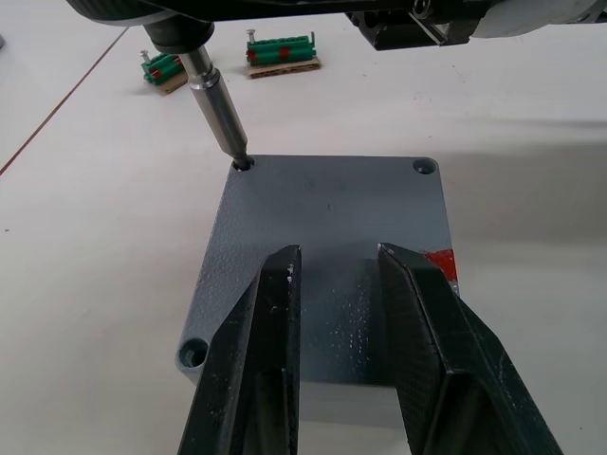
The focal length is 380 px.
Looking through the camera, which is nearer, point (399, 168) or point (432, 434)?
point (432, 434)

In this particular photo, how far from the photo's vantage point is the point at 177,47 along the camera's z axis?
0.283 feet

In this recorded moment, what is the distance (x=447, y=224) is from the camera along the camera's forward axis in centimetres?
11.4

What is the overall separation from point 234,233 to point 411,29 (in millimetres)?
75

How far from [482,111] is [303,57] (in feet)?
0.41

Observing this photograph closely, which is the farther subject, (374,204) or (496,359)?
(374,204)

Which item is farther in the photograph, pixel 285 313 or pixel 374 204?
pixel 374 204

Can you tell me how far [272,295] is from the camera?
7.2cm

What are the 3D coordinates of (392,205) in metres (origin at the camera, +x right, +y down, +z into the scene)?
(0.027, -0.007, 0.117)

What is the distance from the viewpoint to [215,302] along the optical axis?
3.93 inches

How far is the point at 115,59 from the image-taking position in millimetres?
304

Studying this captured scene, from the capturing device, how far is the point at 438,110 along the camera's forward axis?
0.23 meters

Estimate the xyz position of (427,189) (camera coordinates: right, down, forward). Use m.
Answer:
(0.040, -0.012, 0.121)

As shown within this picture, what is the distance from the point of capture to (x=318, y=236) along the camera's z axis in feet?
0.37

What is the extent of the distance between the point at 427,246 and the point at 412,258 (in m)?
0.02

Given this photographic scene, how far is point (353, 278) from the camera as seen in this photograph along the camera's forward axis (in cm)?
10.3

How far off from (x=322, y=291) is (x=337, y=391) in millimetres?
25
